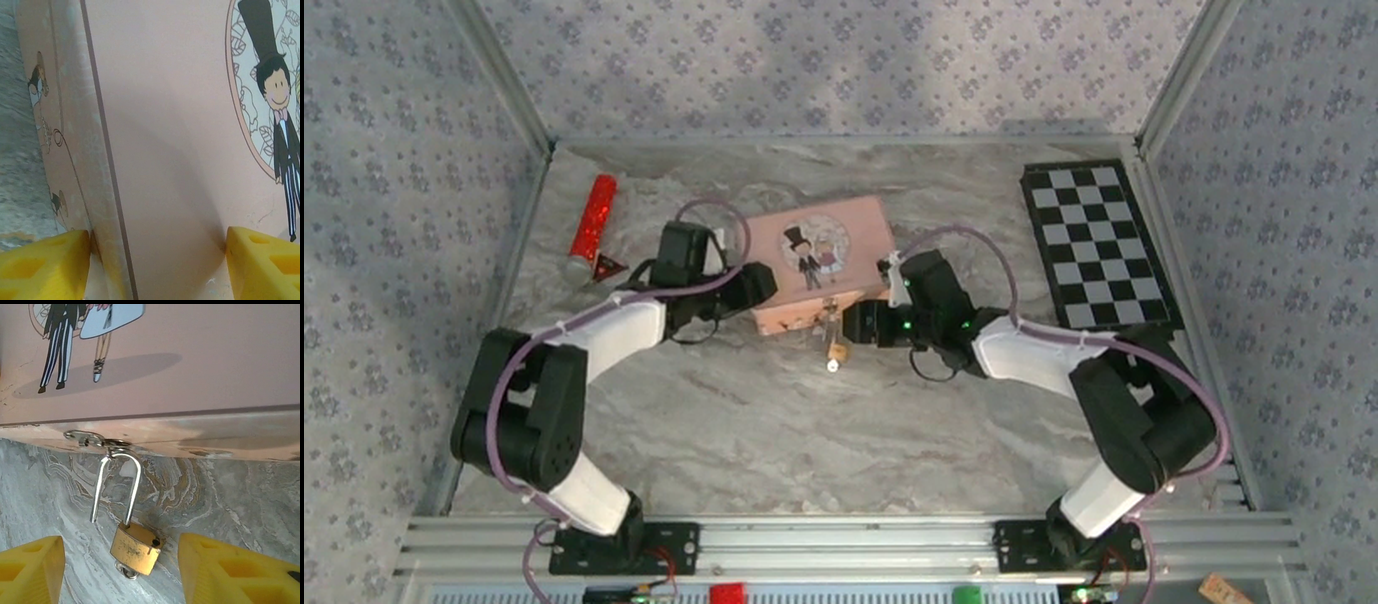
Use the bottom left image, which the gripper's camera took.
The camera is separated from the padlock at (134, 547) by one hundred forty-eight millimetres.
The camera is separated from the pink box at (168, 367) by eighty-one millimetres.
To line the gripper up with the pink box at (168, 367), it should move sixteen millimetres to the right and sixty-three millimetres up.
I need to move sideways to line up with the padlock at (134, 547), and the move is nine millimetres to the right.
